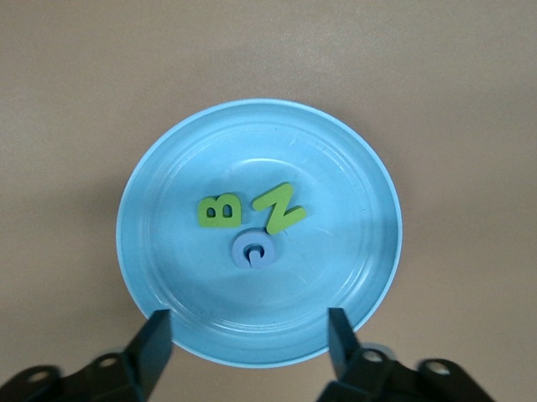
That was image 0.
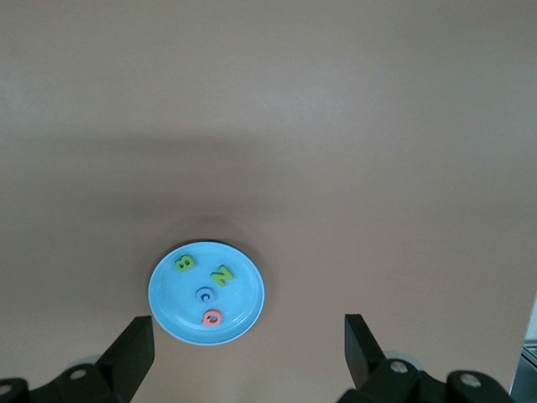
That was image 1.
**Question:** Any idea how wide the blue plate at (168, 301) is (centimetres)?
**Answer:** Looks like 19.9 centimeters.

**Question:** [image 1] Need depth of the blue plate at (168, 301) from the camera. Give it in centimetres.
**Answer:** It's roughly 57.0 centimeters from the lens.

